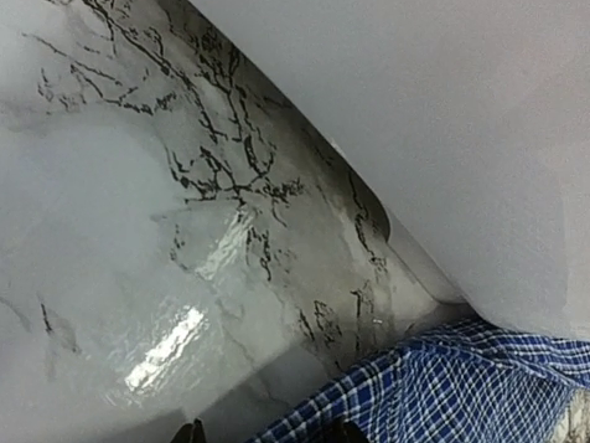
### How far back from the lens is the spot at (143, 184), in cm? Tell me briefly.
About 10 cm.

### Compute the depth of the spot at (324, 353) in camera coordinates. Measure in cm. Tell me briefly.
12 cm.

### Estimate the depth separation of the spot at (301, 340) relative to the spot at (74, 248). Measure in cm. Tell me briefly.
3 cm, approximately.

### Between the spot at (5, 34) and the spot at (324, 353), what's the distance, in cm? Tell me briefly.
Around 12 cm, point to point.

